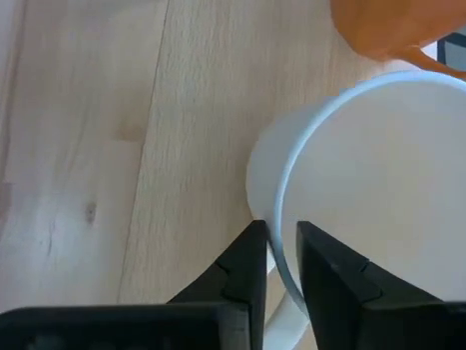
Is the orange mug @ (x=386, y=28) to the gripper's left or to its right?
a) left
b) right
b
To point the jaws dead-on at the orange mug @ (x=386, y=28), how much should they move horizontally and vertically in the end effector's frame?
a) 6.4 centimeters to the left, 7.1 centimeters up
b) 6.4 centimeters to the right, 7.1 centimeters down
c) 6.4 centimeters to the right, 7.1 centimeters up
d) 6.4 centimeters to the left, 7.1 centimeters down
c
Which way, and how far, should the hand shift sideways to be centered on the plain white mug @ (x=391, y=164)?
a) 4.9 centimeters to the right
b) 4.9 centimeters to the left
a
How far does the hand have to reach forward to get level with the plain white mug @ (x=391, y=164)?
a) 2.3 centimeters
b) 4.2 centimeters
b
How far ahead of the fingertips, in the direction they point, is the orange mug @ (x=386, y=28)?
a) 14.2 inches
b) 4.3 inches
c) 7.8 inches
b
